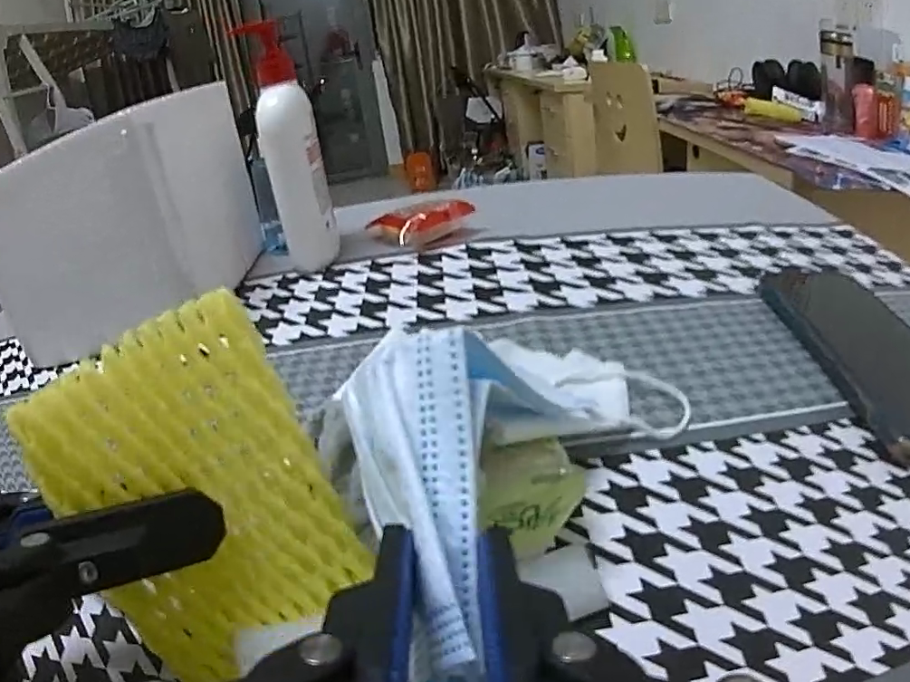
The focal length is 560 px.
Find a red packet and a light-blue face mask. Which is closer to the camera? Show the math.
Red packet: at (435, 221), depth: about 40.6 cm
Light-blue face mask: at (425, 397), depth: about 13.9 cm
Comparison: 13.9 < 40.6
Closer: light-blue face mask
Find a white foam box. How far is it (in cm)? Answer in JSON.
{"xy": [128, 216], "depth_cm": 29.5}
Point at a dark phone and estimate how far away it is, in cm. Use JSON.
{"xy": [897, 384], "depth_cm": 19.6}
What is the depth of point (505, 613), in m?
0.092
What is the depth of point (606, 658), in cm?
7.6
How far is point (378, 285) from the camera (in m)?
0.371
